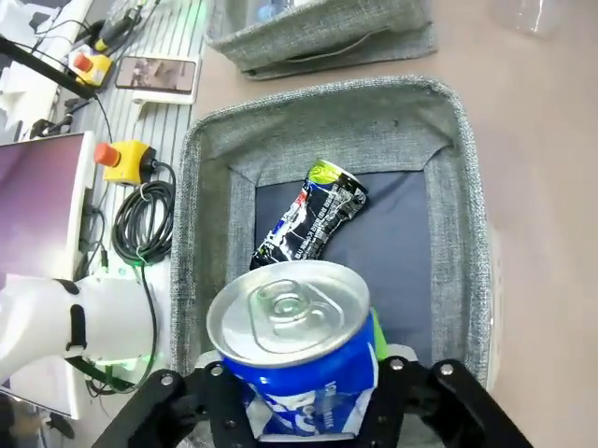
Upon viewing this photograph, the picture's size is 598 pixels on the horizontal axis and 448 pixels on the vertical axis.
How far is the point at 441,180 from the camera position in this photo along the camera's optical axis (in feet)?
0.853

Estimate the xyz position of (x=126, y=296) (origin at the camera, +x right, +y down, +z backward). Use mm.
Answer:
(-268, 100, -470)

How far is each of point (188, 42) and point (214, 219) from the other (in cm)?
52.4

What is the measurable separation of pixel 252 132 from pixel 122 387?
1.659 ft

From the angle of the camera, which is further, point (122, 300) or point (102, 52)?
point (102, 52)

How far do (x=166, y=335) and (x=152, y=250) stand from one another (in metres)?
0.138

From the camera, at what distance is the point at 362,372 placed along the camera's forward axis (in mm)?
92

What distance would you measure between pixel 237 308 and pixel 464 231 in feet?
0.629

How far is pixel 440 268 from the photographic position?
9.98 inches

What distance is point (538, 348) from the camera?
0.717 ft

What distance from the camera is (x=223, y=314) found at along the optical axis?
11.3 centimetres

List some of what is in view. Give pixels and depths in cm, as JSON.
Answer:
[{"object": "basket", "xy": [210, 187], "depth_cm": 30.1}]

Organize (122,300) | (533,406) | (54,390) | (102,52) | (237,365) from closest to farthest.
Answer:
(237,365)
(533,406)
(122,300)
(54,390)
(102,52)

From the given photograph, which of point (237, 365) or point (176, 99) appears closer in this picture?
point (237, 365)

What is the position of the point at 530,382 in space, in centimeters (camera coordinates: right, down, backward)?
(19.5, 12.7, -21.5)

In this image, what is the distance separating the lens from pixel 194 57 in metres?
0.579

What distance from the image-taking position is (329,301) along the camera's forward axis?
0.105 meters

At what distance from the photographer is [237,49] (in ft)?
0.942
